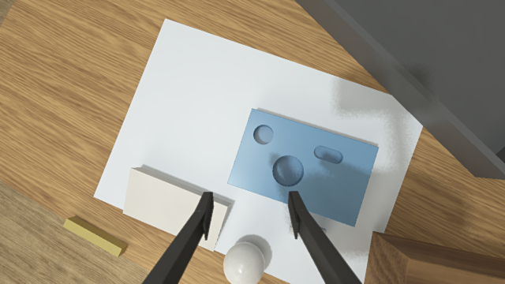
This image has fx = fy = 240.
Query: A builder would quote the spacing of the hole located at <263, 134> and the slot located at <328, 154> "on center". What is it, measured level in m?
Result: 0.070 m
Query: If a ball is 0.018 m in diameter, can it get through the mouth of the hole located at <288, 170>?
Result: Yes
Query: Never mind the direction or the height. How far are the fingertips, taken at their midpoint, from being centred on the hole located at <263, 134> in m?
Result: 0.048 m
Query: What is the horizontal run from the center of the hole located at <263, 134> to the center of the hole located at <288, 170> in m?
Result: 0.046 m
